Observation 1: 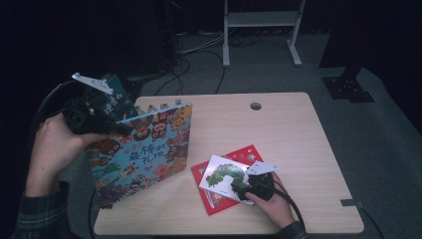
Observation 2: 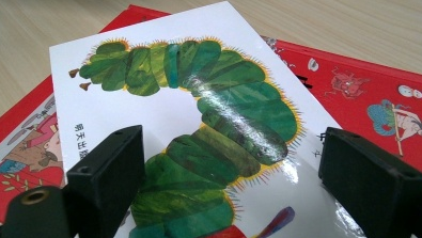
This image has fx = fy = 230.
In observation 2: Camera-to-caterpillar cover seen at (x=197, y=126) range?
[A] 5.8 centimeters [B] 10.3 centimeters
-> [B] 10.3 centimeters
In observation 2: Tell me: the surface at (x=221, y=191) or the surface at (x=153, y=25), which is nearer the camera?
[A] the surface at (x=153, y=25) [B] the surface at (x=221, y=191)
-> [B] the surface at (x=221, y=191)
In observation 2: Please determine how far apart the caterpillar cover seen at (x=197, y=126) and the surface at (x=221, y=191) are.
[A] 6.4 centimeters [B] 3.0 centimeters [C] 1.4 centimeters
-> [B] 3.0 centimeters
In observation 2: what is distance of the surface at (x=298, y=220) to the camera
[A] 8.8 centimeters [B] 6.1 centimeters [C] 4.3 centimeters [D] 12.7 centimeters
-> [A] 8.8 centimeters
